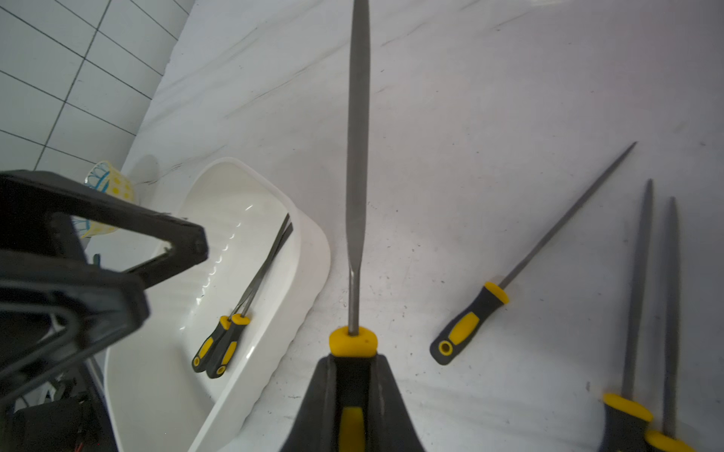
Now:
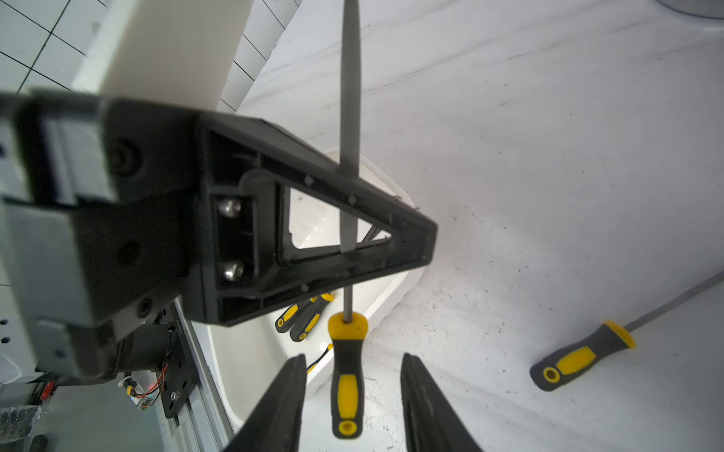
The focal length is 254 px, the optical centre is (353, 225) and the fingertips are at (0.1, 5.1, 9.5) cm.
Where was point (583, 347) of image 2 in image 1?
[468, 314]
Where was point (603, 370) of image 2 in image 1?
[489, 331]
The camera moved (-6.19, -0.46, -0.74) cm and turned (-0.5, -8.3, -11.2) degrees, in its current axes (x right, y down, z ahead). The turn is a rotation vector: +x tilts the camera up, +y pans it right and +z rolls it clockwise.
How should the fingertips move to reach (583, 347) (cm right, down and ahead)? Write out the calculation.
Match in image 1: (468, 314)
Lens distortion: small
With the camera's turn undone = (468, 314) rotated by (0.5, 8.3, 11.2) degrees = (494, 344)
Shift in x = 494 - 583 = -89 px
Pixels from centre = 494 - 353 = 141 px
Depth = (focal length * move right - pixels from centre * move ahead) / shift = (254 * (-6.19) - 141 * (-0.74)) / (-89) = (-1572.26 - (-104.34)) / (-89) = -1467.92 / (-89) = 16.5 cm
Right of the camera ~ 15.0 cm
Down from the camera ~ 7.4 cm
From the fingertips = (right, down, depth) - fingertips = (15.0, 7.4, 16.5) - (0.1, 5.1, 9.5) = (14.9, 2.3, 7.0) cm
Between the fingers? no
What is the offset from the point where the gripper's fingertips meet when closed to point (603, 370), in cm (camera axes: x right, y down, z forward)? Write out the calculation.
Match in image 1: (489, 331)
Lens distortion: small
With the camera's turn undone = (489, 331) rotated by (0.5, 8.3, 11.2) degrees = (514, 368)
Shift in x = 514 - 603 = -89 px
Pixels from centre = 514 - 353 = 161 px
Depth = (focal length * move right - pixels from centre * move ahead) / shift = (254 * (-6.19) - 161 * (-0.74)) / (-89) = (-1572.26 - (-119.14)) / (-89) = -1453.12 / (-89) = 16.3 cm
Right of the camera ~ 16.1 cm
Down from the camera ~ 8.7 cm
From the fingertips = (right, down, depth) - fingertips = (16.1, 8.7, 16.3) - (0.1, 5.1, 9.5) = (16.0, 3.6, 6.8) cm
Between the fingers? no
